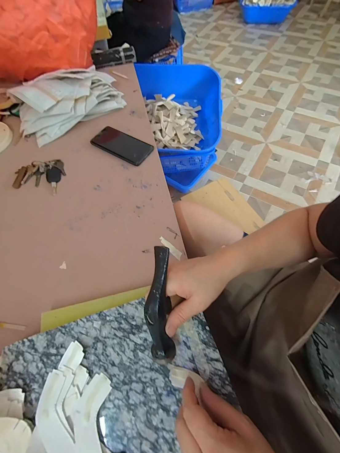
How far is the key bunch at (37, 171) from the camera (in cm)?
50.3
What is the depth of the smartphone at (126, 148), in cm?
53.6
